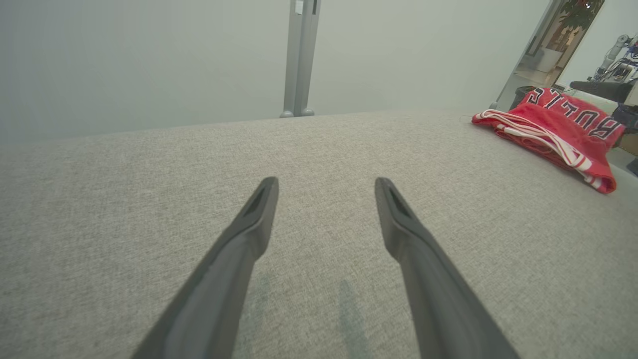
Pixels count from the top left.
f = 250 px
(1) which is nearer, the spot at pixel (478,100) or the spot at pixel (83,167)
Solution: the spot at pixel (83,167)
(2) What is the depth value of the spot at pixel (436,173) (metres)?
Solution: 0.249 m
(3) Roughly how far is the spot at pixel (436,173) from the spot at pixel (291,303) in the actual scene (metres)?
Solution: 0.195 m
